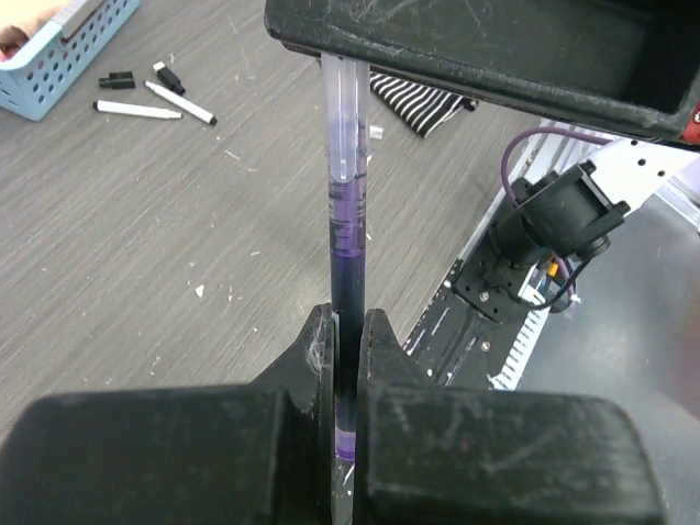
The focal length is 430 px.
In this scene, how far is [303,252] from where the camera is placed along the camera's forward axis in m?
0.447

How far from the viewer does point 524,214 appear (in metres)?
0.422

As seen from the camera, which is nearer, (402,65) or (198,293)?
(402,65)

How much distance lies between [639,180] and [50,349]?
20.26 inches

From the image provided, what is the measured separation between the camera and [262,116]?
48.7 cm

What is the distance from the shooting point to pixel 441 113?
0.538 meters

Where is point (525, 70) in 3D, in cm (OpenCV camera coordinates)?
(3.3, -3.6, 8.0)

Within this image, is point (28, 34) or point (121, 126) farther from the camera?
point (121, 126)

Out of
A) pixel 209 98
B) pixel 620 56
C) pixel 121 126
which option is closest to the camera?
pixel 620 56

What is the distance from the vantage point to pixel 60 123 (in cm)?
41.8

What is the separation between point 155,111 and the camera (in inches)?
17.48

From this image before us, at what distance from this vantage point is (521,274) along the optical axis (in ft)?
1.671

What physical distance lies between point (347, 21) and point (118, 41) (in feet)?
1.649

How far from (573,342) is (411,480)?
0.545 meters

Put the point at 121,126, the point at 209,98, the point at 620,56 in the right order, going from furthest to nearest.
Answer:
the point at 209,98, the point at 121,126, the point at 620,56

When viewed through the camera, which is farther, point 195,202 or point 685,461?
point 685,461

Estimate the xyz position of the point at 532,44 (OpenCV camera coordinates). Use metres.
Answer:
(0.033, -0.040, 0.078)

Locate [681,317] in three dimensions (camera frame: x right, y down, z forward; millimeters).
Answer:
(448, 75, 574)

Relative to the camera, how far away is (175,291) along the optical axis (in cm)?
39.6

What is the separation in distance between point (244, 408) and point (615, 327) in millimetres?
608

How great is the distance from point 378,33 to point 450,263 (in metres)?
0.432

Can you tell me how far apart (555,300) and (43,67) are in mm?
569

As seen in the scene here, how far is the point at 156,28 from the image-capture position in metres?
0.487
